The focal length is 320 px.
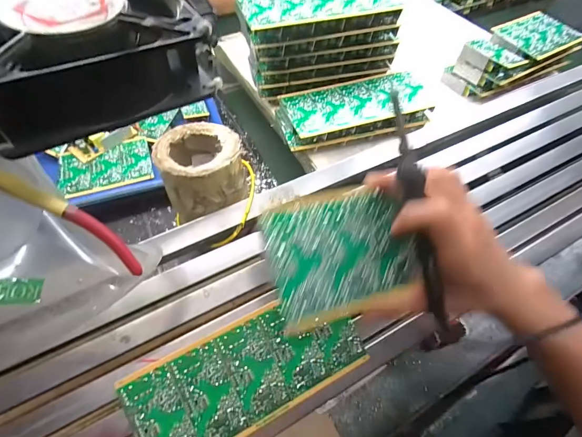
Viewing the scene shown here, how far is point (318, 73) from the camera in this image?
0.493 meters

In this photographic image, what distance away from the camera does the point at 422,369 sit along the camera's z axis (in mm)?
380

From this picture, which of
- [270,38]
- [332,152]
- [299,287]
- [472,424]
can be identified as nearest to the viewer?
[299,287]

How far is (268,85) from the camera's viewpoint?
491 millimetres

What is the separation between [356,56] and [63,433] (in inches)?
22.47

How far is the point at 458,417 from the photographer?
2.148 ft

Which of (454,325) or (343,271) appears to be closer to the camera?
(343,271)

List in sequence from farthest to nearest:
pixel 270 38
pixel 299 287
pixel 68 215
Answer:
pixel 270 38
pixel 299 287
pixel 68 215

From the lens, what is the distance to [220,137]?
37.8cm

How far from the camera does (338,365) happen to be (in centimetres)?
32.0

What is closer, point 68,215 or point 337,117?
point 68,215

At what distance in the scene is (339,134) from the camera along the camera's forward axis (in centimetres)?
45.4

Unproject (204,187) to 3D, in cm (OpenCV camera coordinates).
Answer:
(-9.5, -3.4, 34.9)

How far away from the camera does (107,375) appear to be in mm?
300

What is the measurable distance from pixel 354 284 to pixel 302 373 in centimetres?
11.9

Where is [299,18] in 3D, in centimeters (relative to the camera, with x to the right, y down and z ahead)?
(1.0, -25.6, 40.8)

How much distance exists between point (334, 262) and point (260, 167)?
33.8 centimetres

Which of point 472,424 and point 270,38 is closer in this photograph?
point 270,38

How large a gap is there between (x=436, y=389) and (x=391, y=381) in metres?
0.052

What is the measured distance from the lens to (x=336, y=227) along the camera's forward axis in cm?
26.1

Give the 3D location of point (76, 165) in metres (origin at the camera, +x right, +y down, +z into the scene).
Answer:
(-0.326, -0.081, 0.485)

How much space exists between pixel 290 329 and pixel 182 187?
190mm

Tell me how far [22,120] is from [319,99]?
1.218ft
